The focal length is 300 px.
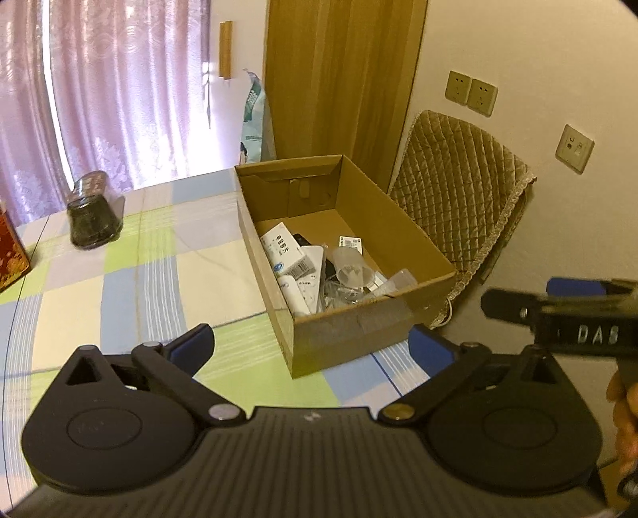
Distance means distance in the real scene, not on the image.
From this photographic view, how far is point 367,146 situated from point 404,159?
5.13 inches

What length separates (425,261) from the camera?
38.5 cm

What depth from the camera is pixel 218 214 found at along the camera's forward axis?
0.588 meters

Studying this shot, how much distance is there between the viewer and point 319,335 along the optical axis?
0.295m

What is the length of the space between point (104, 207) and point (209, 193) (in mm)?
247

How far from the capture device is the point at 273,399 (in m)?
0.327

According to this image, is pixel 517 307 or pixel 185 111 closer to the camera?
pixel 517 307

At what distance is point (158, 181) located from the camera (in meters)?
1.435

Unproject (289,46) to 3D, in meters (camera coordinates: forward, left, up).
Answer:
(0.587, 0.056, 0.498)

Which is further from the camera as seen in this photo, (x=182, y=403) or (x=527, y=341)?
(x=527, y=341)

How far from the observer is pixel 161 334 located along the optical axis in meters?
0.374

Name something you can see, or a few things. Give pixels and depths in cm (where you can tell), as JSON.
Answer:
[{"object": "checked tablecloth", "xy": [132, 287], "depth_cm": 42.6}, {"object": "white packet", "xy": [287, 255], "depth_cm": 41.9}, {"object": "open cardboard box", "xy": [351, 330], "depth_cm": 31.3}, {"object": "dark jar", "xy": [94, 215], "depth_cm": 46.4}, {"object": "clear plastic cup", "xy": [353, 267]}, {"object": "small labelled carton", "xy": [351, 243]}]

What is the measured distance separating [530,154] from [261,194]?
643 mm

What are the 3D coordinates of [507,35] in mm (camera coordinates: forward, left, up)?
(466, -487, 547)

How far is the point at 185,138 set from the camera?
4.459ft

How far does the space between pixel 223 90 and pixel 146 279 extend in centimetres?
88.9

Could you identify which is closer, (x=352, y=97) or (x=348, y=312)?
(x=348, y=312)

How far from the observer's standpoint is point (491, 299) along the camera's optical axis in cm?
15.6
